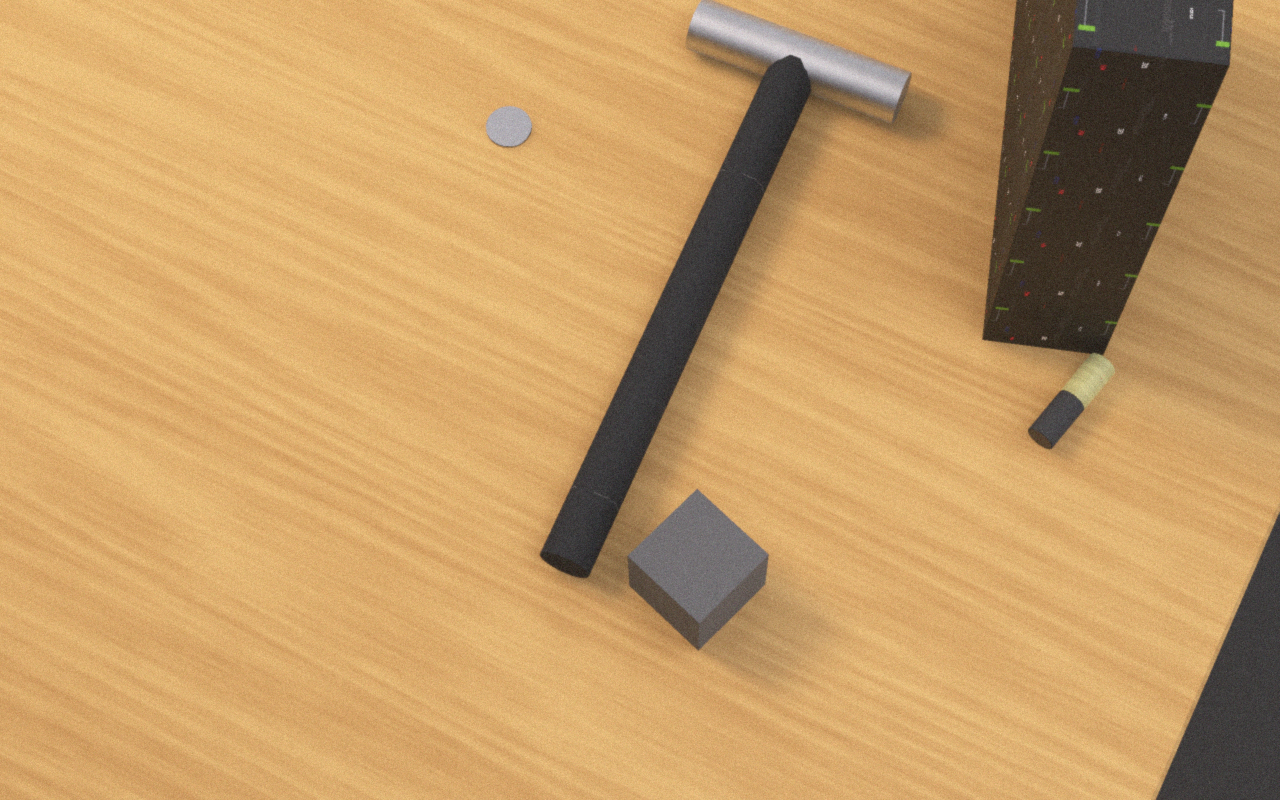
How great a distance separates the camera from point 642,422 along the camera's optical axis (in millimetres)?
1070

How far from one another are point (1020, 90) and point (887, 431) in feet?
0.557

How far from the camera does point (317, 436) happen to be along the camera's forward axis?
1095mm

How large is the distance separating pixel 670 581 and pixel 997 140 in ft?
0.967

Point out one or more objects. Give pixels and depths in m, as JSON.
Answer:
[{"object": "battery", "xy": [1071, 401], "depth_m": 1.081}, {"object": "coin", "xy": [508, 127], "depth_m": 1.153}]

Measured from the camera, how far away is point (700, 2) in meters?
1.152

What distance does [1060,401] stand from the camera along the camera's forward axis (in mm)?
1082

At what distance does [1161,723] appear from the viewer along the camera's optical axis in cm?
103.8

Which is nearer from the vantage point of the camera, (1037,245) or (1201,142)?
(1037,245)

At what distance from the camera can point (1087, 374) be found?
3.564ft

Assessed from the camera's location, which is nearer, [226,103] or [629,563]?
[629,563]

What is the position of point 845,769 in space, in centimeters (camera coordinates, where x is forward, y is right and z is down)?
(103.2, 9.1, 16.4)

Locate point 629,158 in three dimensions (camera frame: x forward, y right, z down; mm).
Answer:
(1148, -5, -119)

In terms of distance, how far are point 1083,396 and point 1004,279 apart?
0.078 m

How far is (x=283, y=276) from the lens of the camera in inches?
44.35

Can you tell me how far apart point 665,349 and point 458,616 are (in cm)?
15.6

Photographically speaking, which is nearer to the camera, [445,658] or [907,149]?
[445,658]

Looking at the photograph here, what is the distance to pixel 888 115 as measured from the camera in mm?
1137
